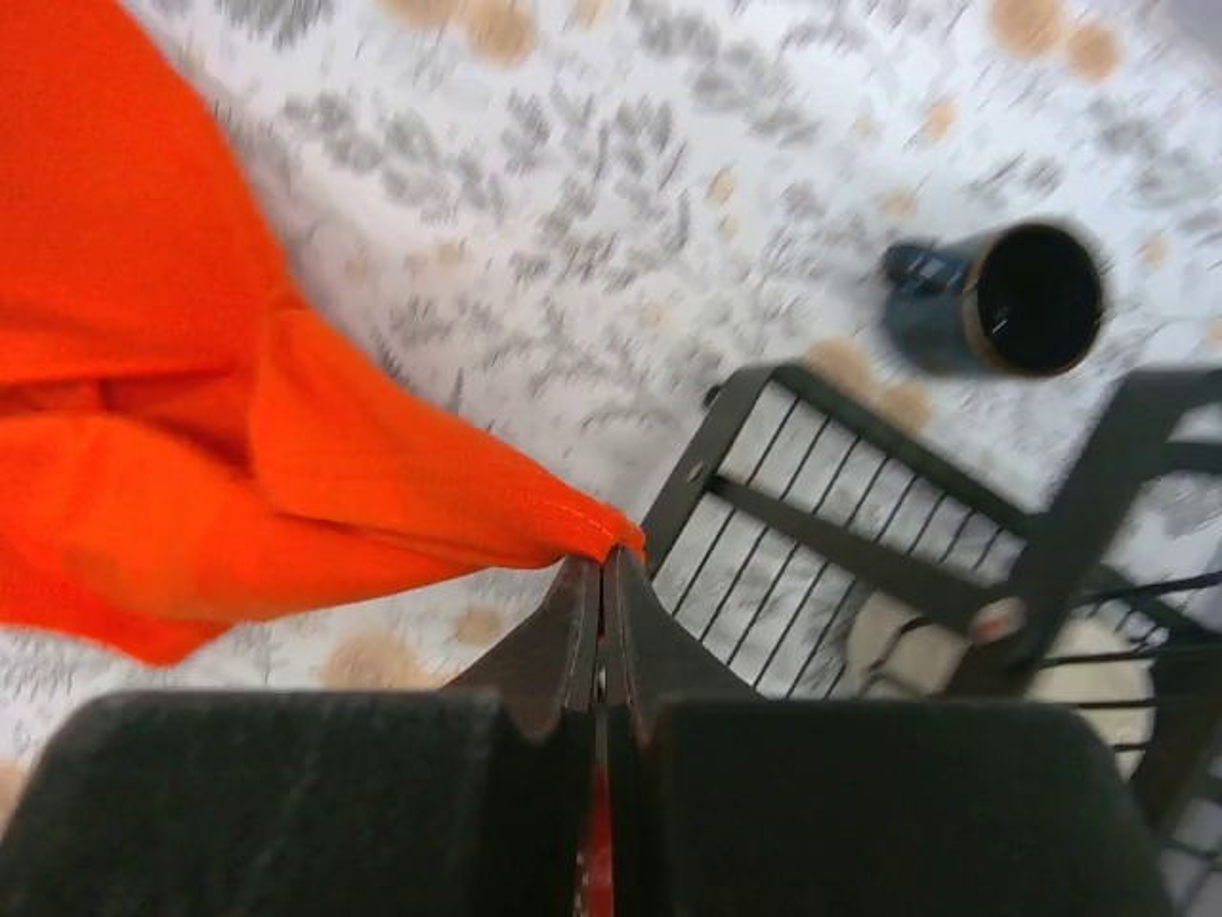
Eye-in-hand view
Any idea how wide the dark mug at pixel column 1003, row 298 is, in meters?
roughly 0.05 m

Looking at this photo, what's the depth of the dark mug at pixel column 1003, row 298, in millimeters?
Approximately 345 mm.

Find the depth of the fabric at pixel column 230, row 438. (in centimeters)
That's 30 cm.

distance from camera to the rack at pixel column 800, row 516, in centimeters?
It's 21 cm away.

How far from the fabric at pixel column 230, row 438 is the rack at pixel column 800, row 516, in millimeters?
approx 225 mm

